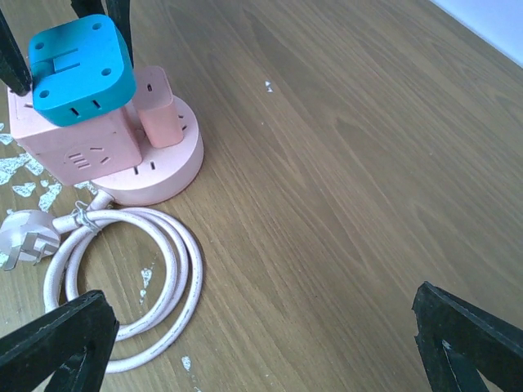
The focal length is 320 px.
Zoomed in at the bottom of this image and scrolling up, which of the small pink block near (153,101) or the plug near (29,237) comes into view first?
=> The plug
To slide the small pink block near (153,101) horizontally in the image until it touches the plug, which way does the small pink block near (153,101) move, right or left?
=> Left
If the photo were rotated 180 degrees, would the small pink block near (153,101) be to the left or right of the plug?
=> Left
